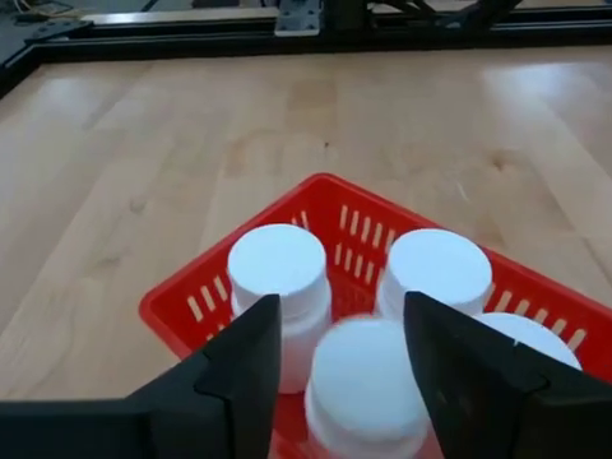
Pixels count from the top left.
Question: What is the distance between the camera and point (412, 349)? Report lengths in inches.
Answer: 3.9

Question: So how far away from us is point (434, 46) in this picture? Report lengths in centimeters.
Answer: 45.4

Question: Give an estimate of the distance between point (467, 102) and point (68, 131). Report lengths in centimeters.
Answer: 35.6

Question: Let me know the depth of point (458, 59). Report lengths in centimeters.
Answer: 43.7

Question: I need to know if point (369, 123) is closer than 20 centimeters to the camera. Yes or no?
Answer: No

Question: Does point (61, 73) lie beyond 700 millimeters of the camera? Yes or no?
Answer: No

